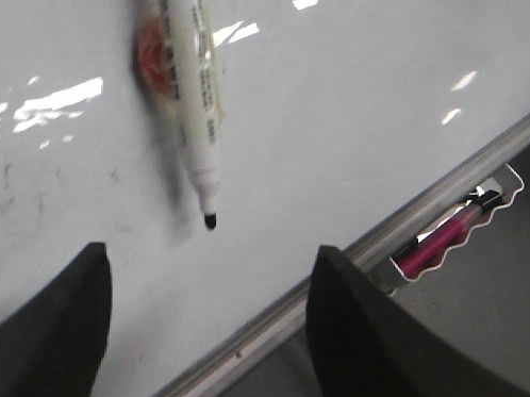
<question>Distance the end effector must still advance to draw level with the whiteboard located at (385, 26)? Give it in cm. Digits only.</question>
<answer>16</answer>
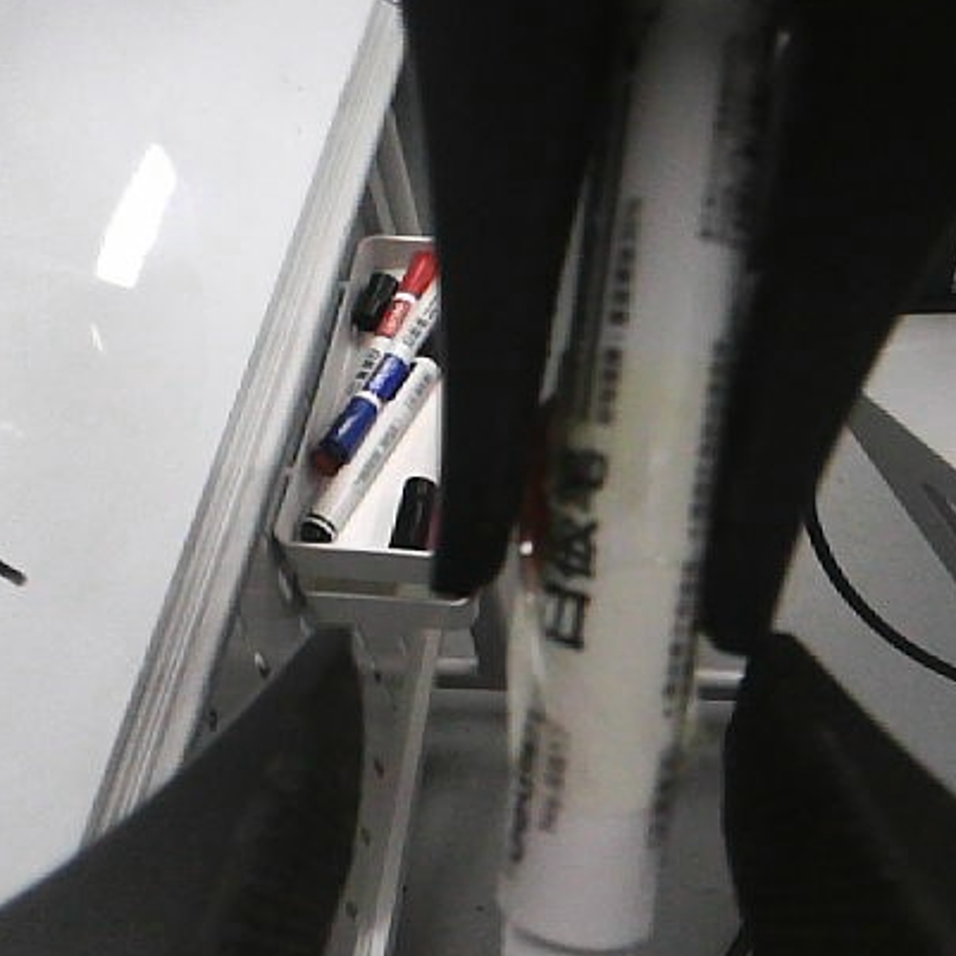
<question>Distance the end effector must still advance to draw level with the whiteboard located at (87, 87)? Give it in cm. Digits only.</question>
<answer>31</answer>
